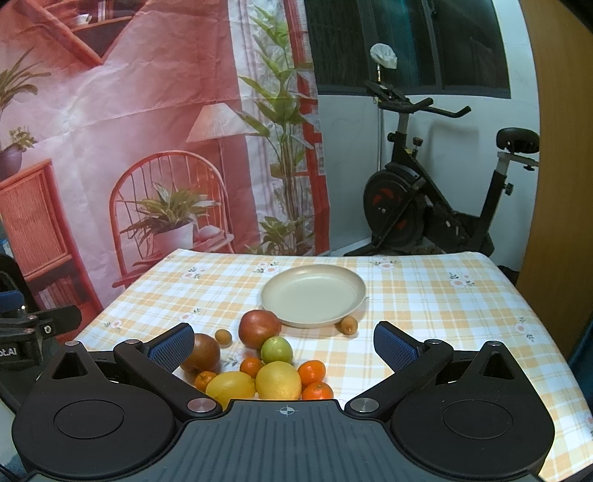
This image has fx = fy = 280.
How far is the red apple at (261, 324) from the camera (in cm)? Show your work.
True span ≈ 6.6 cm
Endpoints: (240, 341), (274, 314)
Apparent span = √((274 − 240)² + (341 − 314)²) = 43 px
Distance = focal length × true span ÷ apparent span = 280 × 6.6 ÷ 43 = 43.0 cm
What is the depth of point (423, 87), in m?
1.337
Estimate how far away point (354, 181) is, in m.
1.683
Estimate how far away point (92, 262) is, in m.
0.701
